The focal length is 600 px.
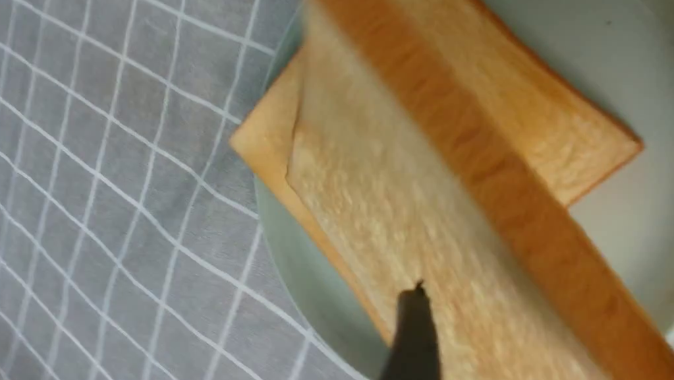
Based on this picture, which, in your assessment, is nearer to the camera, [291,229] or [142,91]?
[291,229]

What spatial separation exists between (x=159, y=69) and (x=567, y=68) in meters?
0.251

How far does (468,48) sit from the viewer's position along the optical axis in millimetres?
199

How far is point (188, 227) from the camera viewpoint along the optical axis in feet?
1.183

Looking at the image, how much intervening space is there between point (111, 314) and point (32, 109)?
183 millimetres

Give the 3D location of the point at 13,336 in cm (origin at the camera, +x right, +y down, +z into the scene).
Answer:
(-26.9, 12.2, 49.7)

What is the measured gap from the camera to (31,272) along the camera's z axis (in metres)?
0.479

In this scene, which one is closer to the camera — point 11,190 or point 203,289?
point 203,289

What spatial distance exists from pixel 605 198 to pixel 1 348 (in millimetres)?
499

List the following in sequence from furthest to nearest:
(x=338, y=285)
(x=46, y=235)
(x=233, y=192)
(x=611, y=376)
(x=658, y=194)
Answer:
(x=46, y=235) > (x=233, y=192) > (x=338, y=285) > (x=658, y=194) > (x=611, y=376)

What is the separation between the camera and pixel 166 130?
37.3 centimetres

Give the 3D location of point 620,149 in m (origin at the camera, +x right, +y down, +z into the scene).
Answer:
(0.085, -0.012, 0.181)

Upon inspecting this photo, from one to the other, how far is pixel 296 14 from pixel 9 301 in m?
0.373

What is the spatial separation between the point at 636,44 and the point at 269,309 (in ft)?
0.701

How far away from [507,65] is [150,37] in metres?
0.260

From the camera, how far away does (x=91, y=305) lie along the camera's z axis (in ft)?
1.400

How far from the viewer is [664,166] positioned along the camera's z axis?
8.13 inches

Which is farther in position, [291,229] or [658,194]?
[291,229]

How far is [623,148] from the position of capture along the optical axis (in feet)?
0.591

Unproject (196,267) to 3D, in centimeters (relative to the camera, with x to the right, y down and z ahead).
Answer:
(-8.4, 4.6, 35.7)

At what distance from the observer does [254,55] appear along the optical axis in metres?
0.321

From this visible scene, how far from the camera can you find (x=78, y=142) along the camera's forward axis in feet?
1.433

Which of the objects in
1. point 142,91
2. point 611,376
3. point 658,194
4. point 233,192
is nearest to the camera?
point 611,376
